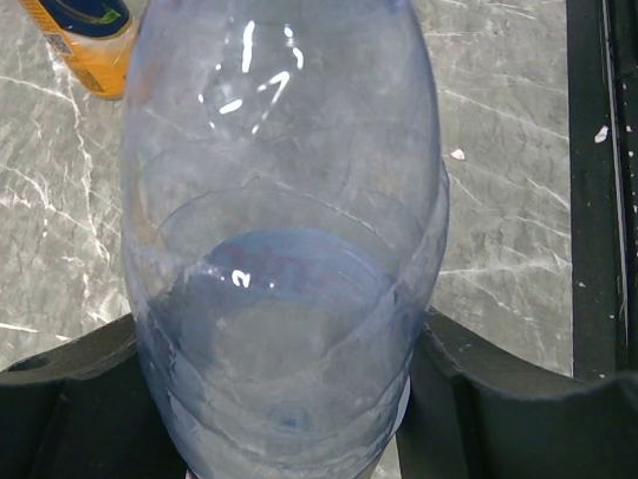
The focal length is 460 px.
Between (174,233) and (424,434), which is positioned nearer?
(424,434)

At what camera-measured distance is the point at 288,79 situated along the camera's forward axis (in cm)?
35.2

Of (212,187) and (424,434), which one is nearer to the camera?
(424,434)

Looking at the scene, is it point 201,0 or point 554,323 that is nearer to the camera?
point 554,323

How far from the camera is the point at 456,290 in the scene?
281 mm

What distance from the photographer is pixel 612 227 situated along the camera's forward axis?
0.288 metres

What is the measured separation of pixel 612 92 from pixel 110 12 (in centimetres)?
37.2

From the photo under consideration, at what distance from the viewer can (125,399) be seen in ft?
0.266

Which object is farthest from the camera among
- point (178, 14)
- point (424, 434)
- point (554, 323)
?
point (178, 14)

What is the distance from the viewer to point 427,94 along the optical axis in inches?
14.01

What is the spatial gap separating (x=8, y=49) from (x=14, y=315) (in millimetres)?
282

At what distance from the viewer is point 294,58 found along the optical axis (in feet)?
1.171

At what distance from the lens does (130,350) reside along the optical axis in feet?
0.279

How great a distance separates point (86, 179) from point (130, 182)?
1.49 inches

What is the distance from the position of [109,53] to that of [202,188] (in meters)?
0.129

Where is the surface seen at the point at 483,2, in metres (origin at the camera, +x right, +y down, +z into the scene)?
(0.137, -0.197, 0.378)

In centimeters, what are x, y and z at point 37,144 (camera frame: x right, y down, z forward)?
(-23.5, -7.9, 37.9)

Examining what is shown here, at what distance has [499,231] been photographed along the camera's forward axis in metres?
0.293

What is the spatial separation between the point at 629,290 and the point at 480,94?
0.546ft

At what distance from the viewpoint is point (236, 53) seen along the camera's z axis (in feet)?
1.183

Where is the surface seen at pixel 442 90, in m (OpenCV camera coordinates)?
(0.093, -0.112, 0.345)

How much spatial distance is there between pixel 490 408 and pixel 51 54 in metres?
0.497

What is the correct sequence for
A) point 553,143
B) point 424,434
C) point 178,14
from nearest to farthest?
1. point 424,434
2. point 553,143
3. point 178,14
